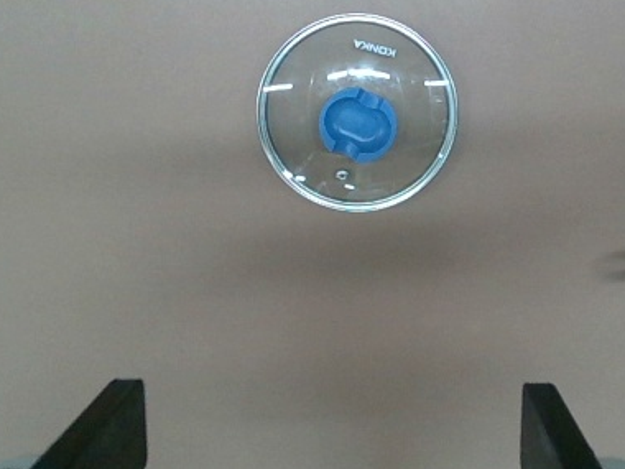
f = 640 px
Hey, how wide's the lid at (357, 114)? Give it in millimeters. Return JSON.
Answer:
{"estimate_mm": 169}
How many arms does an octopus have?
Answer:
Eight arms
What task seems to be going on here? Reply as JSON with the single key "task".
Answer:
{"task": "probably reaching for a lid to pick it up"}
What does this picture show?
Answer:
A round, clear lid with a blue knob lies on a plain brownish-grey surface, with two dark gripper fingers at the bottom of the view.
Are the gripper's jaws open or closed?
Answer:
The jaws are open.
